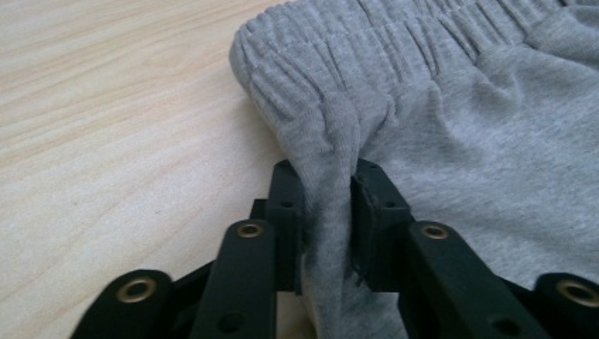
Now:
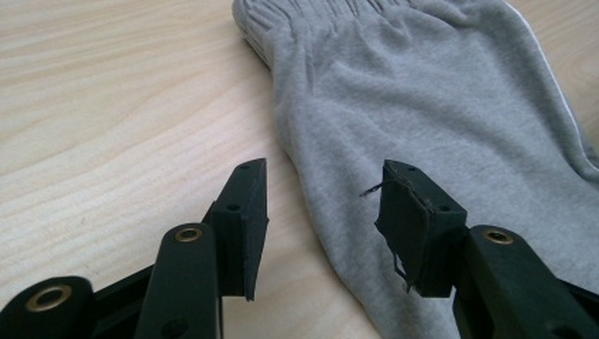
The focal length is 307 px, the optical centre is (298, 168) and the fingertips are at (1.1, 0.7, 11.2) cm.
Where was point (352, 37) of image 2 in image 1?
[423, 116]
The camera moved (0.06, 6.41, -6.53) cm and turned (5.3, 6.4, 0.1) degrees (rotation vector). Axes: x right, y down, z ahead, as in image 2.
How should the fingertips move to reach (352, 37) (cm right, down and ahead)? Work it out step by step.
Same point in image 1: (423, 116)
Lens distortion: small
With the camera's turn undone = (423, 116) rotated by (-5.3, -6.4, -0.1) degrees = (383, 146)
Parallax in y = 146 − 37 = 109 px
Pixels from centre = 146 − 168 = -22 px
Depth = (focal length × move down − pixels from centre × move ahead) ÷ parallax = (307 × 6.41 − (-22) × (-6.53)) ÷ 109 = (1967.87 − 143.66) ÷ 109 = 1824.21 ÷ 109 = 16.7 cm
Right of the camera = (x − centre x) × depth ÷ focal length = (352 − 298) × 16.7 ÷ 307 = 2.9 cm
Down from the camera = (y − centre y) × depth ÷ focal length = (37 − 168) × 16.7 ÷ 307 = -7.1 cm
From the fingertips = (right, down, depth) − fingertips = (2.9, -7.1, 16.7) − (1.1, 0.7, 11.2) = (1.8, -7.8, 5.5) cm
Would the fingertips close on that exact spot? no
